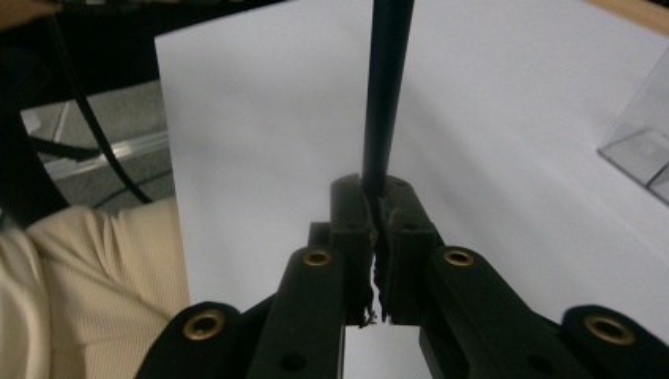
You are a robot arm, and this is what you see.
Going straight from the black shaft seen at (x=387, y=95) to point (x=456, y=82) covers 0.290 m.
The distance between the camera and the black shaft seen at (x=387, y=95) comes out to 0.080 m.
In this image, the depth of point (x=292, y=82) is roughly 0.362 m.
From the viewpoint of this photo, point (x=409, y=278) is 0.080 m away.
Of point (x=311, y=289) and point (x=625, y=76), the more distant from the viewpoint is point (x=625, y=76).
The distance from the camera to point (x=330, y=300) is 0.060 m.
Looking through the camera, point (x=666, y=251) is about 0.211 m away.
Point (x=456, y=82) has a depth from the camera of 0.336 m.
